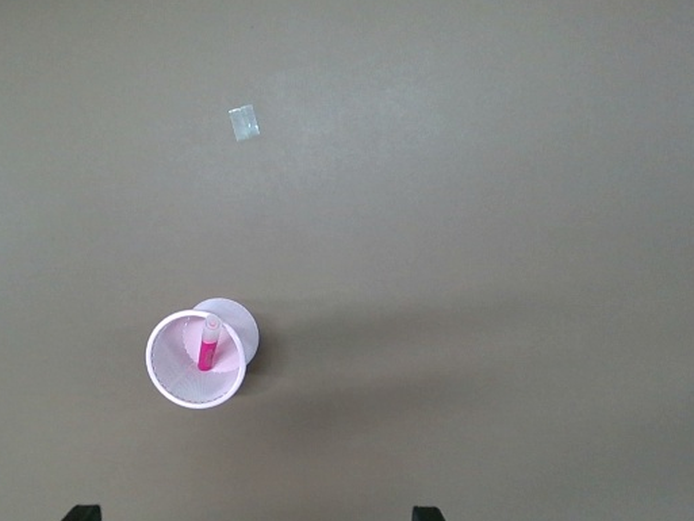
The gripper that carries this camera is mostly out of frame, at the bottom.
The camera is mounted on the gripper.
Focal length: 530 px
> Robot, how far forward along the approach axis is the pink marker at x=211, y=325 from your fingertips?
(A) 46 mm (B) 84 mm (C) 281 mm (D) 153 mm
(C)
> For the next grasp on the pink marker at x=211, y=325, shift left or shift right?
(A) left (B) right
(A)
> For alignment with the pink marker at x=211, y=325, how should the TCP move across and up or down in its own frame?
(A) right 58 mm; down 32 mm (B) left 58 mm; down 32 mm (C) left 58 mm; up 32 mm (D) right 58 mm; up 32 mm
(C)
